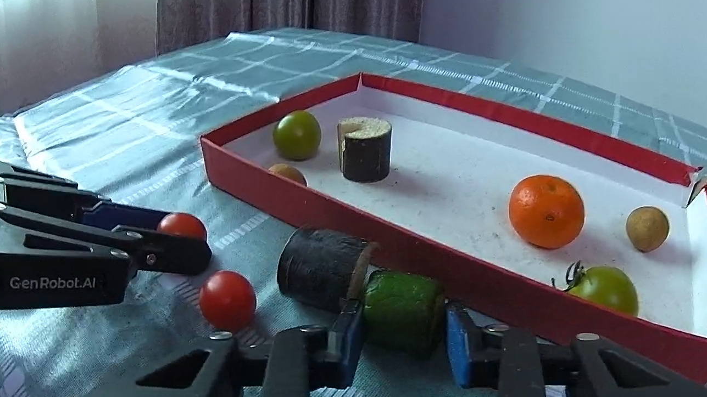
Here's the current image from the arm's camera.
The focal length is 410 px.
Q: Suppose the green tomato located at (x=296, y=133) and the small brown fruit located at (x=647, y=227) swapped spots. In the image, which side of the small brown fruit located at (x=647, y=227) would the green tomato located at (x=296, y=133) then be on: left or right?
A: Right
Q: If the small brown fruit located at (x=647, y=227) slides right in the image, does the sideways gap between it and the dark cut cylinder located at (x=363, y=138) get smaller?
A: No
